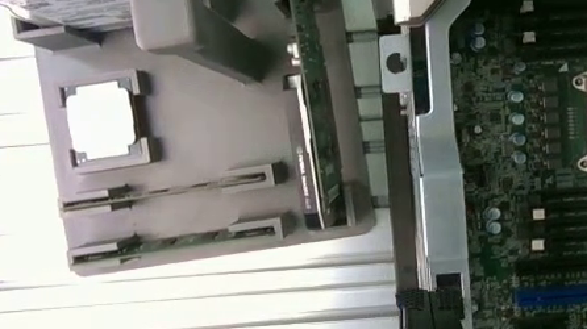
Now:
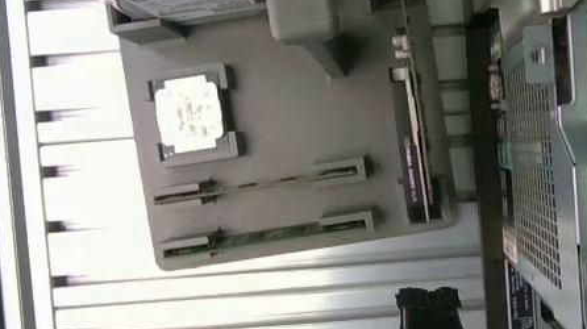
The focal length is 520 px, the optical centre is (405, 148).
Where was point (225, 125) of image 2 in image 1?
[138, 131]
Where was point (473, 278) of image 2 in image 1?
[386, 284]
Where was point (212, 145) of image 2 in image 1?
[124, 151]
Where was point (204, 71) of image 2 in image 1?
[116, 77]
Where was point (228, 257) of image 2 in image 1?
[141, 263]
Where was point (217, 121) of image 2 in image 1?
[129, 128]
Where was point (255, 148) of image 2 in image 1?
[170, 153]
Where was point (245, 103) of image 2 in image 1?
[160, 108]
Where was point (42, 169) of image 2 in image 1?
out of view
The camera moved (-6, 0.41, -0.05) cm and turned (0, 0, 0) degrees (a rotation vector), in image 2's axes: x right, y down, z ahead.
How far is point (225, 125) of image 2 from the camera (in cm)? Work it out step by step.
Match in image 1: (138, 131)
Lens distortion: small
Corrected for the turn = (138, 131) rotated by (0, 0, 0) degrees = (138, 131)
Shift in x = 138 - 225 = -87 px
Pixels from centre = 138 - 405 = -267 px
Depth = (focal length * move right - pixels from centre * move ahead) / shift = (520 * (-6) - (-267) * (-0.05)) / (-87) = (-3120 - 13.35) / (-87) = -3133.35 / (-87) = 36.0 cm
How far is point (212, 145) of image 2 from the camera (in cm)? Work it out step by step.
Match in image 1: (124, 151)
Lens distortion: small
Corrected for the turn = (124, 151) rotated by (0, 0, 0) degrees = (124, 151)
Shift in x = 124 - 212 = -88 px
Pixels from centre = 124 - 405 = -281 px
Depth = (focal length * move right - pixels from centre * move ahead) / shift = (520 * (-6) - (-281) * (-0.05)) / (-88) = (-3120 - 14.05) / (-88) = -3134.05 / (-88) = 35.6 cm
